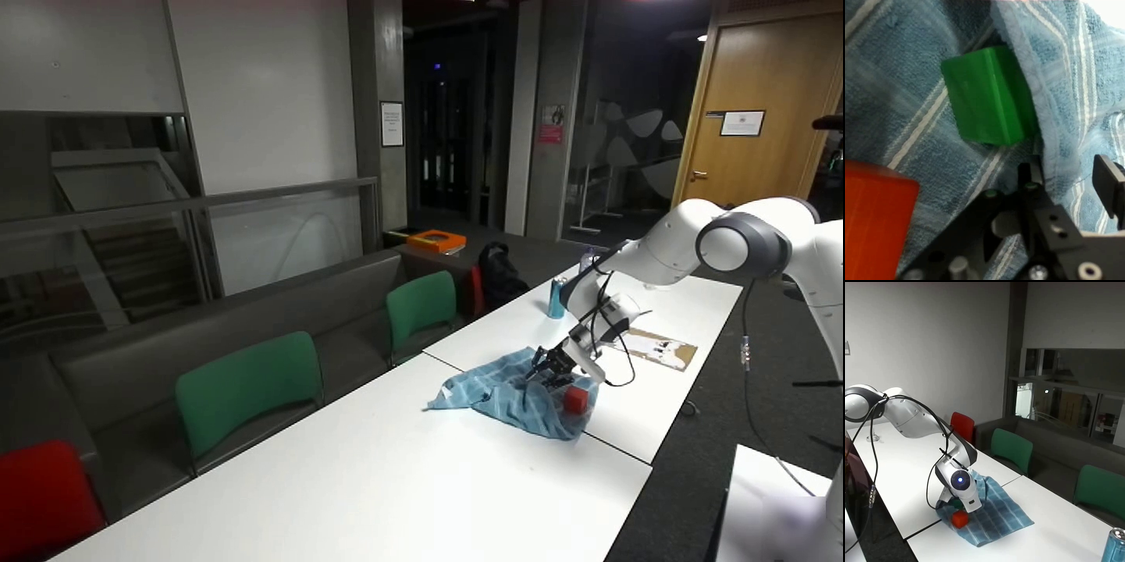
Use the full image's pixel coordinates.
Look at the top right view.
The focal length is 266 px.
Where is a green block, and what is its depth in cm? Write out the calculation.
Pixel: (980, 97)
Edges: (977, 50), (1004, 145)
Apparent size = sqrt((1004 - 977)**2 + (145 - 50)**2) = 99 px
Real size ~ 4.9 cm
Depth = focal length * real size / apparent size = 266 * 4.9 / 99 = 13.2 cm
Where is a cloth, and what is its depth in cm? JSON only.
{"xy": [1060, 104], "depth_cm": 14.5}
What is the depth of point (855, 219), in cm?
9.5
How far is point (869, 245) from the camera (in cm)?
10.0
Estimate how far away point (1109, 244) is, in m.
0.086
